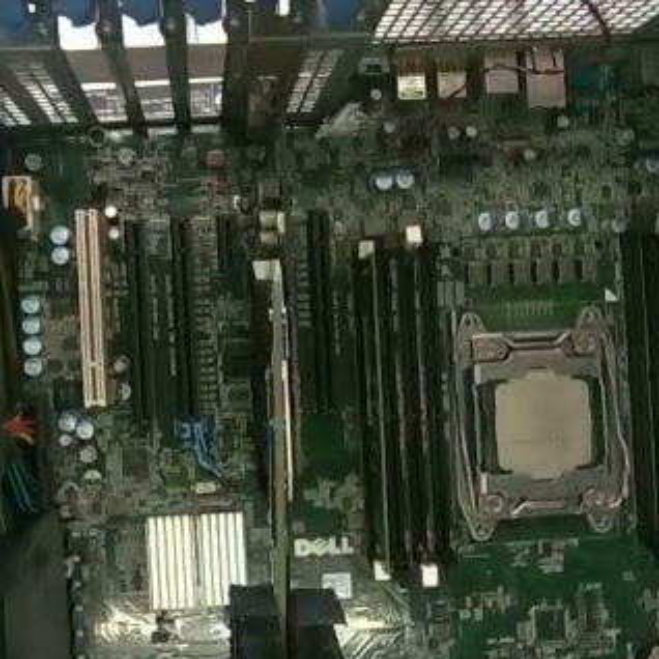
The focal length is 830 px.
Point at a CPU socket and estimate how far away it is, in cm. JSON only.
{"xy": [543, 448], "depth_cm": 36.6}
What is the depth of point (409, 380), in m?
0.370
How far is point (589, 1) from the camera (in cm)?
30.0
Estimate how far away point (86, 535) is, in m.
0.367
